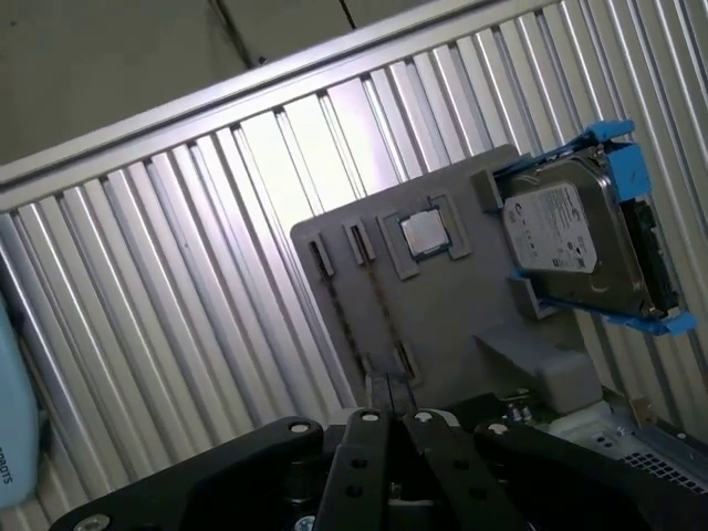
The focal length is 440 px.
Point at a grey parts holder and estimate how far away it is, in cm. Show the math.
Position in the image: (409, 266)
Edges: (328, 331), (514, 263)
Size in the image = sqrt((514 - 328)^2 + (331 - 263)^2) = 198 px
Physical size ≈ 16.8 cm
Depth = focal length * physical size / size in the image = 440 * 16.8 / 198 = 37.3 cm
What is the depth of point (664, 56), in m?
0.374
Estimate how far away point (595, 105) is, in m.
0.375
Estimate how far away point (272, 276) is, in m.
0.374
